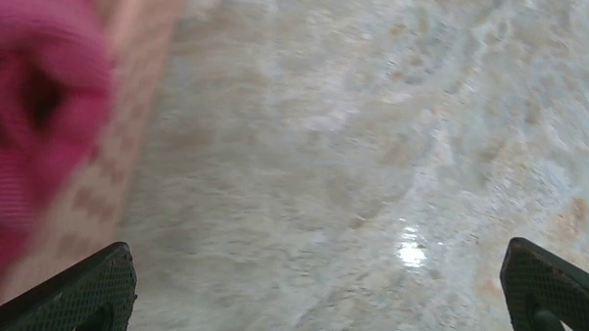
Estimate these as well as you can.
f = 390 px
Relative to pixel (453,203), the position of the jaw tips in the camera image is lower.
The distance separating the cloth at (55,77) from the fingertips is 0.07 m.
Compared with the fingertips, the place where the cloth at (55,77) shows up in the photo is higher.
